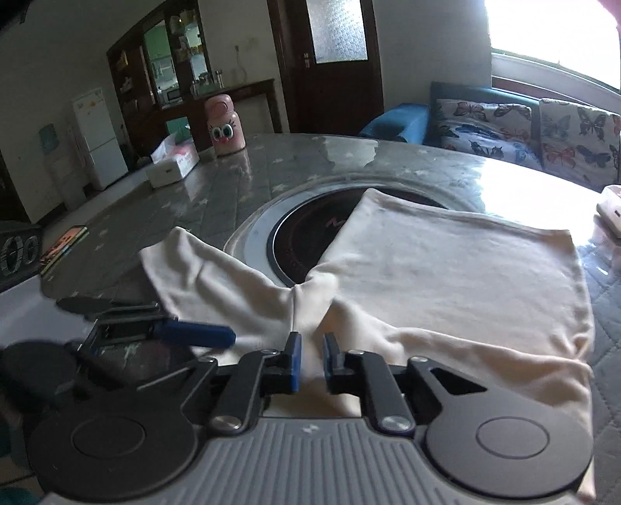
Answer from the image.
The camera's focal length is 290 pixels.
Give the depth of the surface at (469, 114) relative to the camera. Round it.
~134 cm
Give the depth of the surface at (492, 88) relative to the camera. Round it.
~134 cm
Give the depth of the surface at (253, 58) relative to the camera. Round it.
~204 cm
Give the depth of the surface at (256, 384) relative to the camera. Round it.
~8 cm
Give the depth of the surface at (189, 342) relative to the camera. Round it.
~19 cm
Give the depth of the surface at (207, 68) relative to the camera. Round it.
~228 cm
